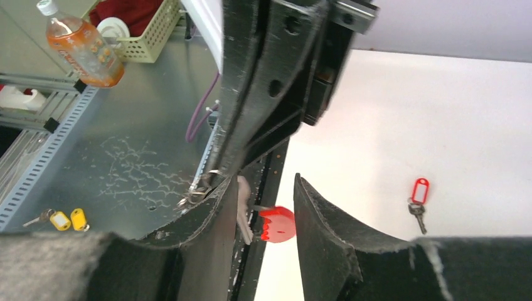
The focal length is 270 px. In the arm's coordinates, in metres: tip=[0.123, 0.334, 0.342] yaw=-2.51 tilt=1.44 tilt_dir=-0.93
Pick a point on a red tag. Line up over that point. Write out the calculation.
Red tag: at (419, 198)
Where the gripper would land: (271, 209)
Gap right in the picture ≈ 0.236 m
Gap up in the picture ≈ 0.105 m
Picture right, in the arm's axes = (cos(yaw), sin(yaw)) = (cos(-2.51), sin(-2.51)) = (-0.807, -0.590)
Picture up, in the arm's axes = (-sin(yaw), cos(yaw)) = (0.590, -0.807)
Move = gap right × picture right + gap up × picture up = 0.236 × (-0.807, -0.590) + 0.105 × (0.590, -0.807) = (-0.129, -0.224) m
Target = tip + move = (0.123, 0.334) + (-0.129, -0.224) = (-0.006, 0.110) m
Length of the move = √((-0.129)² + (-0.224)²) = 0.258 m
Lined up to begin with (within 0.02 m)? 0.258 ≥ 0.02, so no
